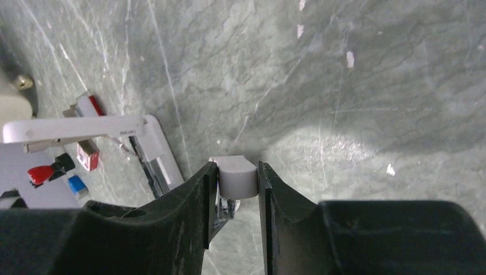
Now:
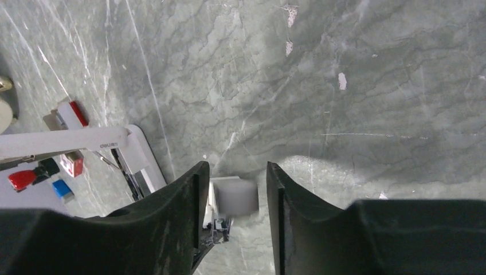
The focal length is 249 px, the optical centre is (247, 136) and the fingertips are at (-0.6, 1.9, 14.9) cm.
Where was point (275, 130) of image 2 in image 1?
[286, 111]
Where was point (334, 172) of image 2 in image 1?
[343, 149]
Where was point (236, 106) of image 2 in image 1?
[250, 90]
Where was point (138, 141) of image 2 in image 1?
[154, 130]
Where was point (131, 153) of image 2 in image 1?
[147, 141]
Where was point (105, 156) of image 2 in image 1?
[124, 143]
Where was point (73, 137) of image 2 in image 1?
[94, 123]
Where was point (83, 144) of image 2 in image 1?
[104, 130]
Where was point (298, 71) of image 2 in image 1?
[308, 53]
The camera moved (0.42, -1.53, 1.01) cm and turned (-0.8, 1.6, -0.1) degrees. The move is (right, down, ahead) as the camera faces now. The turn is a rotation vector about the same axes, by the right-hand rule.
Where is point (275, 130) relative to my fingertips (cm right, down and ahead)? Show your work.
Same point in image 1: (286, 111)
Lens distortion: small
With the camera's turn undone = (286, 111) rotated by (0.8, -1.6, 0.1) degrees = (279, 108)
Shift in y = 108 - 130 = -22 px
Pixels from centre = 108 - 136 = -28 px
Depth = (focal length × move down - pixels from centre × move ahead) / shift = (249 × (-1.53) - (-28) × 1.01) / (-22) = (-380.97 - (-28.28)) / (-22) = -352.69 / (-22) = 16.0 cm
Right of the camera = (x - centre x) × depth / focal length = (275 - 247) × 16.0 / 249 = 1.8 cm
Down from the camera = (y - centre y) × depth / focal length = (130 - 136) × 16.0 / 249 = -0.4 cm
Offset = (right, down, depth) - fingertips = (1.8, -0.4, 16.0) - (-0.6, 1.9, 14.9) = (2.4, -2.3, 1.1) cm
If I closed now, would that point be between the fingertips? no
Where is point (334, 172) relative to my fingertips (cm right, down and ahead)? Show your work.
Same point in image 1: (343, 149)
Lens distortion: small
With the camera's turn undone = (343, 149) rotated by (0.8, -1.6, 0.1) degrees = (335, 146)
Shift in y = 146 - 172 = -26 px
Pixels from centre = 146 - 136 = 10 px
Depth = (focal length × move down - pixels from centre × move ahead) / shift = (249 × (-1.53) - 10 × 1.01) / (-26) = (-380.97 - 10.1) / (-26) = -391.07 / (-26) = 15.0 cm
Right of the camera = (x - centre x) × depth / focal length = (334 - 247) × 15.0 / 249 = 5.2 cm
Down from the camera = (y - centre y) × depth / focal length = (172 - 136) × 15.0 / 249 = 2.2 cm
Offset = (right, down, depth) - fingertips = (5.2, 2.2, 15.0) - (-0.6, 1.9, 14.9) = (5.8, 0.3, 0.1) cm
If I closed now, would that point be between the fingertips? no
